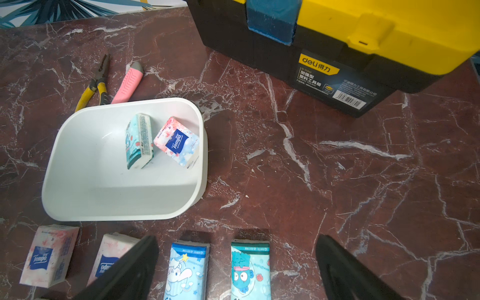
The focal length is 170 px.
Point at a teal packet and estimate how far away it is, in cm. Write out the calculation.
Pixel: (250, 252)
Opposite edges: (231, 269), (269, 269)
Span in pixels = 269 - 231 = 38 px
Real span: about 5.0 cm
Distance = focal length * real span / span in pixels = 170 * 5.0 / 38 = 22.4 cm
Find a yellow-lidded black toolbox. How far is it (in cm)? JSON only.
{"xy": [364, 49], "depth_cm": 16.5}
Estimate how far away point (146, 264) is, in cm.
8.5
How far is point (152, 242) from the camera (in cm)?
9.2
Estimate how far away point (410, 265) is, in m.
0.22
